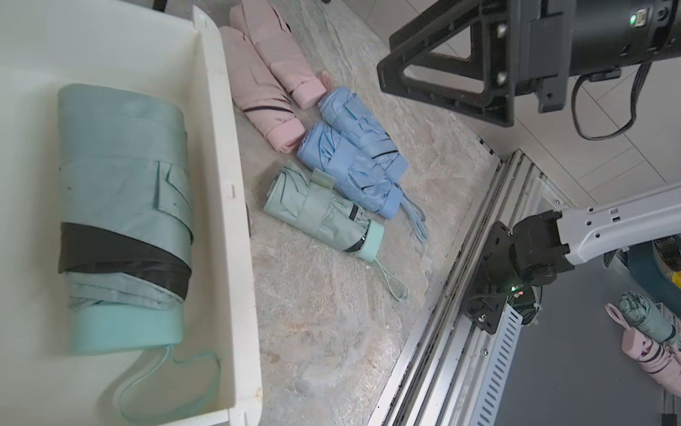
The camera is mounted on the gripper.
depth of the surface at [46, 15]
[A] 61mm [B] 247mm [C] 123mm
[B] 247mm
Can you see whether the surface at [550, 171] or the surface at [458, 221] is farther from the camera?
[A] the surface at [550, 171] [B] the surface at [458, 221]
[A] the surface at [550, 171]
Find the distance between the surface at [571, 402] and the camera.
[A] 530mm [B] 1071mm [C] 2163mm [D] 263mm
[A] 530mm
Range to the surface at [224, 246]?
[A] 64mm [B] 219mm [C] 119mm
[B] 219mm
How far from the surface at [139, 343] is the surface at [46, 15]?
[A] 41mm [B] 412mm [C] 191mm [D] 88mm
[C] 191mm
